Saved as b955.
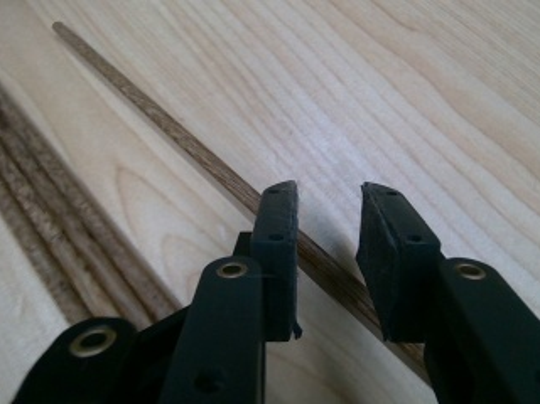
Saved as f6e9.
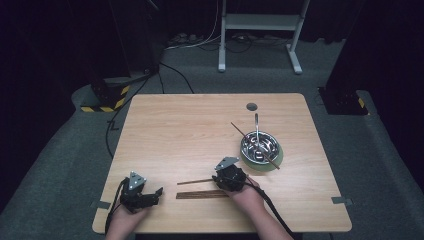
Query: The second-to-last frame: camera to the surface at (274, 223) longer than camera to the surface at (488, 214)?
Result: no
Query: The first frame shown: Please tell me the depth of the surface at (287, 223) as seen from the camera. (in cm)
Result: Depth: 8.1 cm.
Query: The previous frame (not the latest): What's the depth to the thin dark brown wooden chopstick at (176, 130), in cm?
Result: Looks like 13.4 cm.
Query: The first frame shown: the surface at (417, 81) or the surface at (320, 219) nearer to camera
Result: The surface at (320, 219) is closer.
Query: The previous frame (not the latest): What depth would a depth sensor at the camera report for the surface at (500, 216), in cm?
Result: The camera is 11.6 cm from the surface at (500, 216).
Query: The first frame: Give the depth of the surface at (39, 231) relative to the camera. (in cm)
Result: Roughly 12.1 cm.
